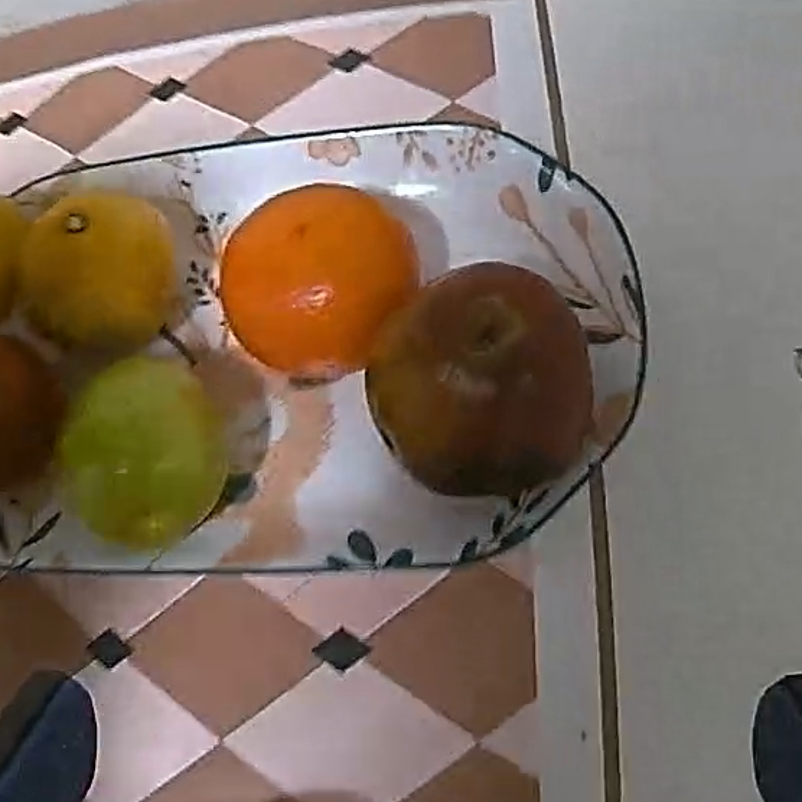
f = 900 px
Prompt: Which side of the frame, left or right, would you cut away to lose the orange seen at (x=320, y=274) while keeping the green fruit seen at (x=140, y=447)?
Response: right

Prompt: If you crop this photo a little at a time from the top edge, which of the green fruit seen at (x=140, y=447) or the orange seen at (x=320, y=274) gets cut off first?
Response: the orange

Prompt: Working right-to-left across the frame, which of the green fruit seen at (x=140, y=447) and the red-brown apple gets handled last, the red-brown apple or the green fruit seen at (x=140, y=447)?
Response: the green fruit

